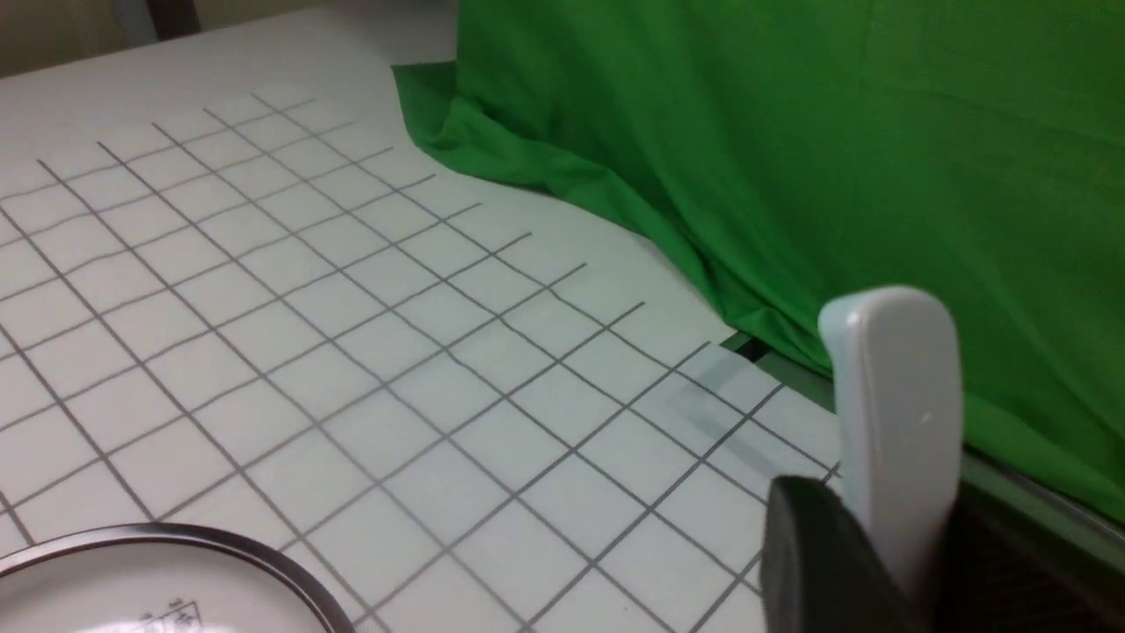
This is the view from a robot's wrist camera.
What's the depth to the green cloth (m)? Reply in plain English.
About 0.438 m.
